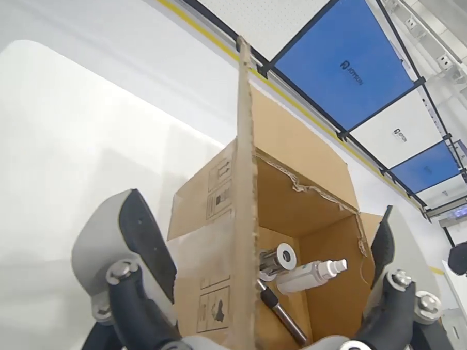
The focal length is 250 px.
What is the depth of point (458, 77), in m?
5.017
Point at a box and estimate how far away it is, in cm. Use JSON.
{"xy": [277, 185], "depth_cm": 37.7}
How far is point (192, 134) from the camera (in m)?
0.478
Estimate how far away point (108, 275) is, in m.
0.076
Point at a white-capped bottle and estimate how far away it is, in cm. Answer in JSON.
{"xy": [312, 274], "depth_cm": 39.7}
